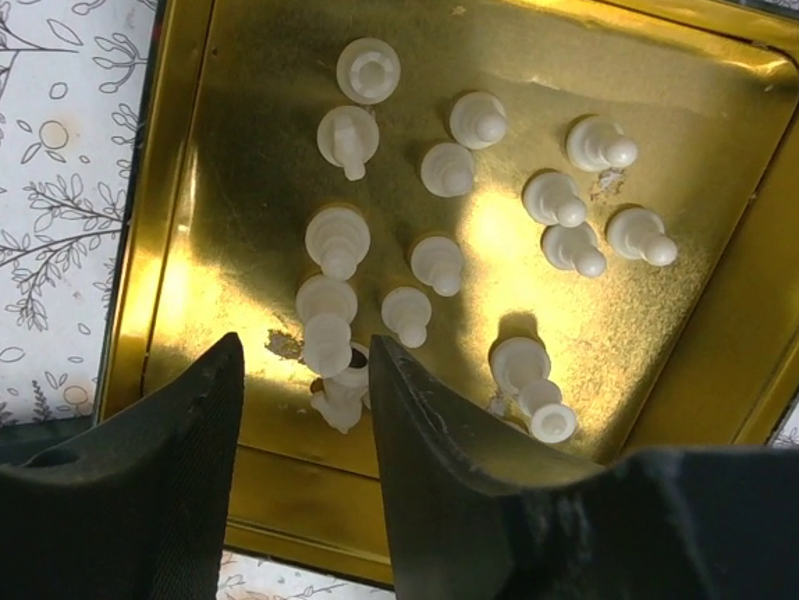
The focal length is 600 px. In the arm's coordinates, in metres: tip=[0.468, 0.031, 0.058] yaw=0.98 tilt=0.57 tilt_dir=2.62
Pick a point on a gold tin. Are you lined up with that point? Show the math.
Gold tin: pixel (749, 95)
Spot straight below the gripper: (315, 285)
Gap right in the image: about 0.124 m
Gap up in the image: about 0.057 m
Image right, in the arm's axes = (cos(yaw), sin(yaw)) = (cos(0.98), sin(0.98)) = (0.557, 0.830)
Image up, in the arm's axes = (-sin(yaw), cos(yaw)) = (-0.830, 0.557)
Move = gap right * image right + gap up * image up = 0.124 * (0.557, 0.830) + 0.057 * (-0.830, 0.557) = (0.022, 0.135) m
Goal = tip + move = (0.468, 0.031) + (0.022, 0.135) = (0.490, 0.166) m
Length of the move = sqrt(0.022^2 + 0.135^2) = 0.137 m
Lined up (within 0.02 m)? 0.137 >= 0.02, so no
